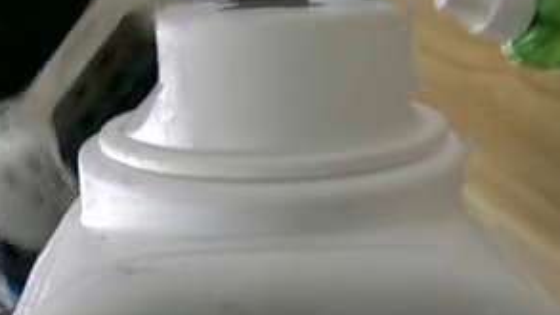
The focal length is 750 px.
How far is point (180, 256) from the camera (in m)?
0.06
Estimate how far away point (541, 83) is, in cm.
38.6
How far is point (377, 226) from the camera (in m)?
0.06
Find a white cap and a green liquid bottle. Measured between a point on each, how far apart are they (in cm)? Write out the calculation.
White cap: at (495, 10), depth ≈ 34.4 cm
Green liquid bottle: at (551, 23), depth ≈ 34.6 cm
Gap across the image ≈ 2.8 cm
Depth gap = 34.6 - 34.4 = 0.2 cm
Straight-line distance = √(gap across the image² + depth gap²) = √(2.8² + 0.2²) = 2.8 cm
